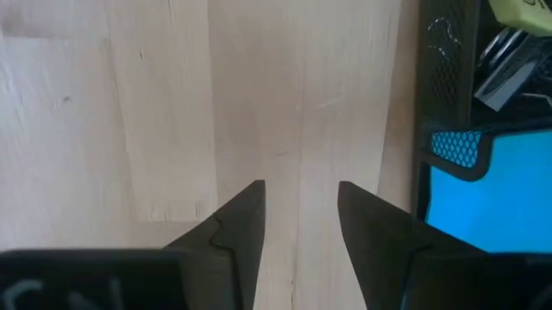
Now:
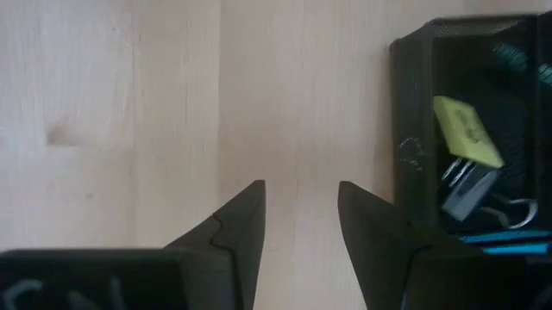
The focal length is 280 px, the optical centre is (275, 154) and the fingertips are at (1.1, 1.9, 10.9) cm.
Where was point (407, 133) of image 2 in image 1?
[437, 12]
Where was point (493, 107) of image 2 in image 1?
out of view
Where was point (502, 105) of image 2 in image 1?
out of view
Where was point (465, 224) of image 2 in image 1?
[501, 112]
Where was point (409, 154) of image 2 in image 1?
[437, 40]
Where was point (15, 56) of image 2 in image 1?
out of view
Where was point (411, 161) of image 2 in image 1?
[440, 49]
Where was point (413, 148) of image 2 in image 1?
[443, 33]
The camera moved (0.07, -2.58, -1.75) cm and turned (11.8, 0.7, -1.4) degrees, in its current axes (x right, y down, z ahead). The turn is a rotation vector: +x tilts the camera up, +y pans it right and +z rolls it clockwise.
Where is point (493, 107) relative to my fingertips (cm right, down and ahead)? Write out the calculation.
Same point in image 1: out of view, so can't triangulate
Depth by eye ≈ 14.4 cm
Right of the camera ≈ 11.4 cm
Down from the camera ≈ -2.5 cm
Offset = (right, down, depth) − fingertips = (11.4, -2.5, 14.4) − (1.1, 1.9, 10.9) = (10.3, -4.4, 3.5) cm
Would the fingertips close on that exact spot? no
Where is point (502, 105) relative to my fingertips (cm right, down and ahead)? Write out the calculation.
Same point in image 1: out of view, so can't triangulate
Depth by eye ≈ 14.2 cm
Right of the camera ≈ 11.7 cm
Down from the camera ≈ -2.5 cm
Offset = (right, down, depth) − fingertips = (11.7, -2.5, 14.2) − (1.1, 1.9, 10.9) = (10.6, -4.4, 3.3) cm
Would the fingertips close on that exact spot? no
